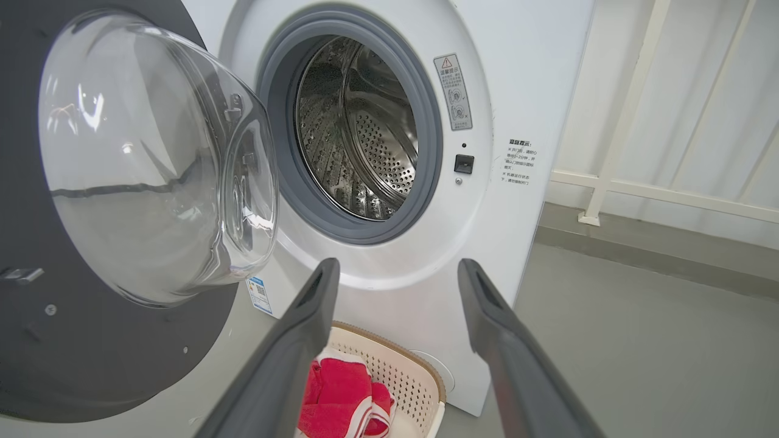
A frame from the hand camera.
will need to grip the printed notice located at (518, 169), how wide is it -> About 32 mm
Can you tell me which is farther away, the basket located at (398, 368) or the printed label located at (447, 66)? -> The basket
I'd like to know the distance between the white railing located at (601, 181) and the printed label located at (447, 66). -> About 880 mm
